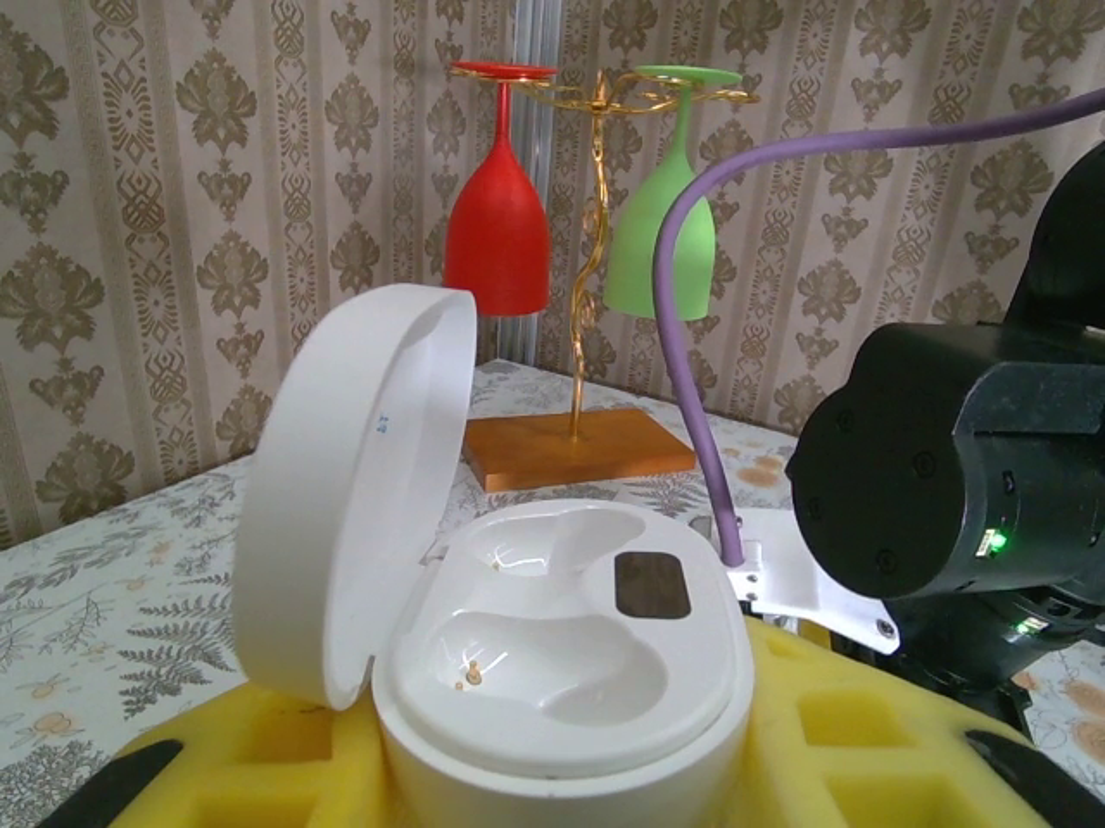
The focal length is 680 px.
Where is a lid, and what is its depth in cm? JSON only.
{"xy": [320, 556], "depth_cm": 5.4}
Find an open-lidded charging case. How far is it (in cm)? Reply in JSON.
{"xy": [555, 654], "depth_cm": 6.9}
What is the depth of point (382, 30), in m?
0.640
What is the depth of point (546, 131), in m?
0.864
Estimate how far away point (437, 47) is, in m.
0.709
